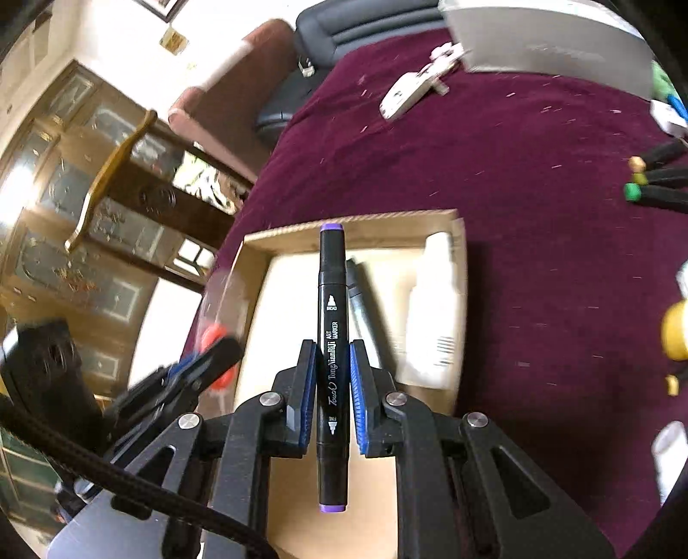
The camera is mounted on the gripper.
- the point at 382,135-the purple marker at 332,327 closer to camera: The purple marker at 332,327.
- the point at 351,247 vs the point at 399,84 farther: The point at 399,84.
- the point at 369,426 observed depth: 7 cm.
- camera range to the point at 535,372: 11 cm.
